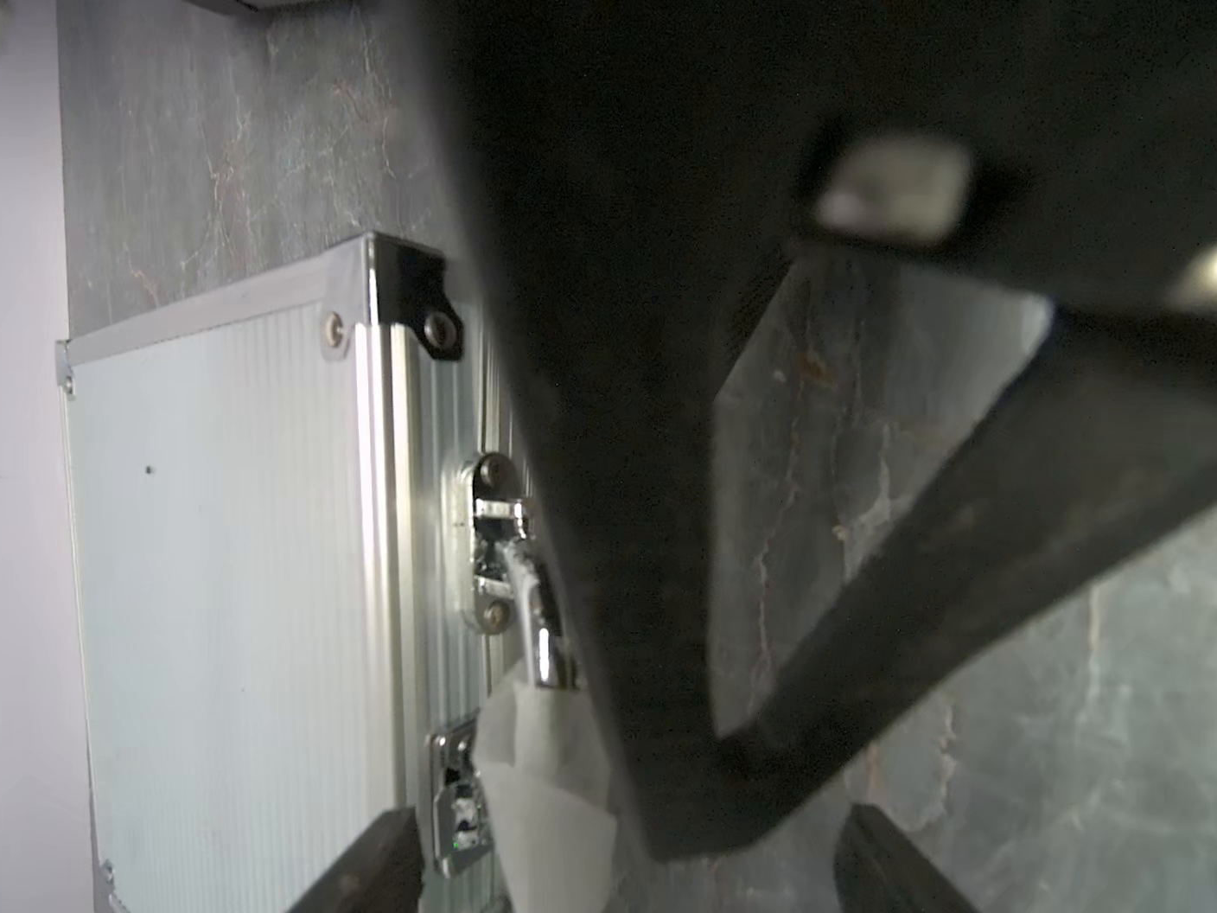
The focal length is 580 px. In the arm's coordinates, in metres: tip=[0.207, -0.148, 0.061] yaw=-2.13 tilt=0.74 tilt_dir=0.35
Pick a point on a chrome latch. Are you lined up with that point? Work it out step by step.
Chrome latch: pixel (463, 837)
Spot straight below the gripper: (744, 733)
Offset right in the picture ≈ -0.039 m
Offset up in the picture ≈ -0.013 m
Picture right, in the arm's axes = (cos(yaw), sin(yaw)) = (cos(-2.13), sin(-2.13)) = (-0.531, -0.848)
Picture up, in the arm's axes = (-sin(yaw), cos(yaw)) = (0.848, -0.531)
Move = offset right * picture right + offset up * picture up = -0.039 * (-0.531, -0.848) + (-0.013) * (0.848, -0.531) = (0.010, 0.040) m
New position = tip + move = (0.207, -0.148) + (0.010, 0.040) = (0.217, -0.108) m
Length of the move = sqrt(0.010^2 + 0.040^2) = 0.041 m
Lined up (within 0.02 m)? 0.041 >= 0.02, so no
